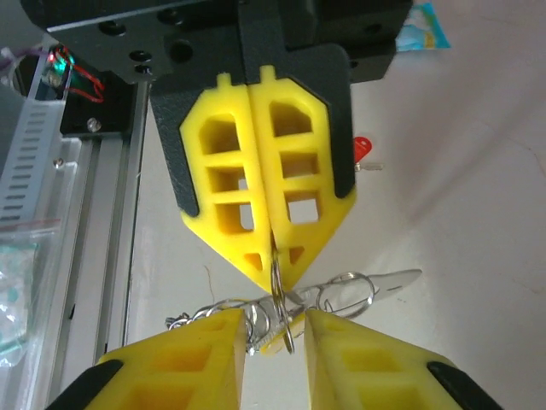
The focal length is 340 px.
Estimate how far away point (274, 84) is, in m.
0.08
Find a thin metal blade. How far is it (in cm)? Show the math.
Location: (389, 284)
Opposite edges: (374, 287), (419, 275)
Apparent size = √((419 − 374)² + (287 − 275)²) = 47 px
Actual size ≈ 4.2 cm
Depth = focal length × actual size / apparent size = 340 × 4.2 / 47 = 30.4 cm
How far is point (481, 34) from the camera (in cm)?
43.6
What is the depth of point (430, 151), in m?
0.35
